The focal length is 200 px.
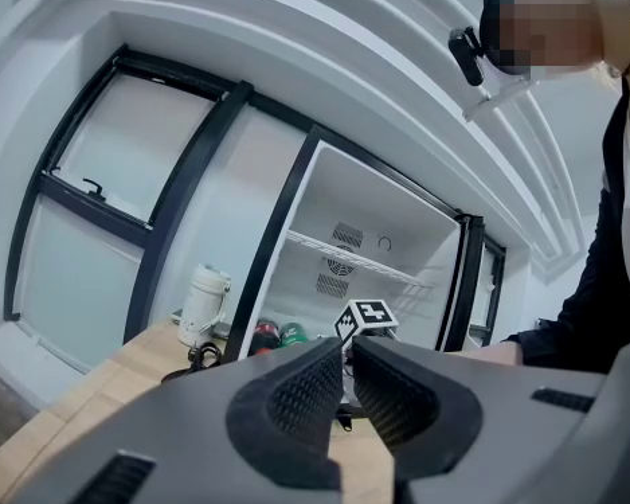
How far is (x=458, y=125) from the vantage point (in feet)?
2.764

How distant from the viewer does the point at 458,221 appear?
0.400 m

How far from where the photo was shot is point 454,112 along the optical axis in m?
0.781

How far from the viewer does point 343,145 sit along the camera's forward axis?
317 mm

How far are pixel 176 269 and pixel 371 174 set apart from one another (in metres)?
0.893

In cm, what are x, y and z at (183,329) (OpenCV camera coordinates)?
(-28.9, 17.3, 40.2)

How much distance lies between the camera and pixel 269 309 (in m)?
0.478

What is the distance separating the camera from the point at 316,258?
512 mm

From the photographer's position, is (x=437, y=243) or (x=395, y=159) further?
(x=395, y=159)

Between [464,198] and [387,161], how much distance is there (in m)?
0.620

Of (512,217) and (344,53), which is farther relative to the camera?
(512,217)

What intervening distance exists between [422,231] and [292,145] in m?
0.861

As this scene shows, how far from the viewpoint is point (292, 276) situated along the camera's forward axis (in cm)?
49.7

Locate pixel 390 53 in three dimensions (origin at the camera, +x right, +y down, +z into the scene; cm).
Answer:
(32.2, -91.8, 63.7)

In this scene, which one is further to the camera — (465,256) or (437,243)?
(437,243)

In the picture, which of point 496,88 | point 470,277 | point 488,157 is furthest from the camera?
point 488,157

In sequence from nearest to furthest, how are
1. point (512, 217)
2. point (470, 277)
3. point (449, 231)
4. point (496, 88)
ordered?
point (470, 277), point (449, 231), point (496, 88), point (512, 217)

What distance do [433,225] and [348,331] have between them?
0.319 meters

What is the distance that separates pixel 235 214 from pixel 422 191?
0.808 m

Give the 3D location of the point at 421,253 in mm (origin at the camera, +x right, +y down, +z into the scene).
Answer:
(277, 7, 487)

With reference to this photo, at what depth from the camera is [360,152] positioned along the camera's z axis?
0.327 m

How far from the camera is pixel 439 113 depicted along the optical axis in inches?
32.69

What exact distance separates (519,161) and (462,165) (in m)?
0.385
